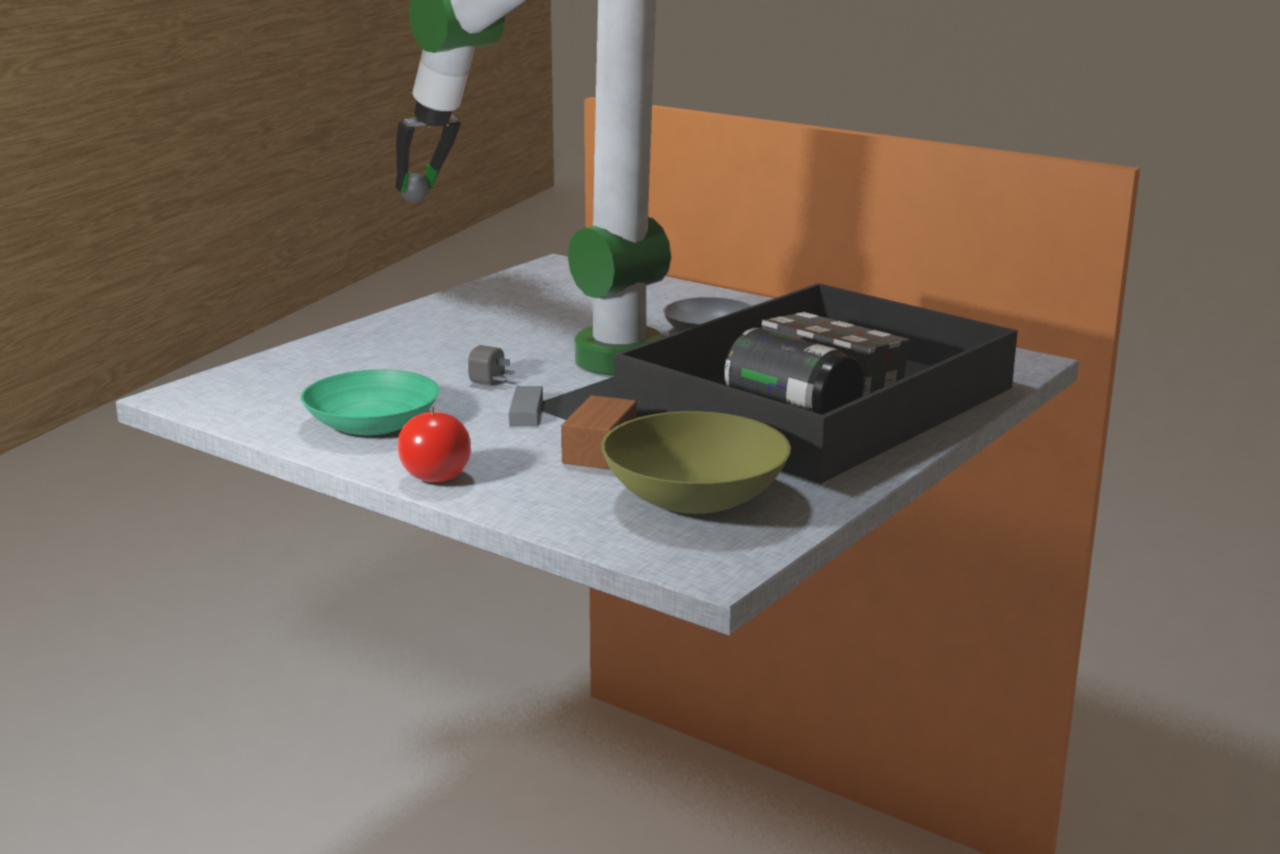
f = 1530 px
Prompt: closer to camera: the bowl at (695, 459) or pixel (619, 316)?
Response: bowl at (695, 459)

Prompt: How far back from the lens is the jar at (793, 371) (feet)? Roughly is fine. Just the number.
Response: 6

Prompt: Give me the depth of the block at (593, 429). [feet] Roughly is fine. Just the number.
Response: 5

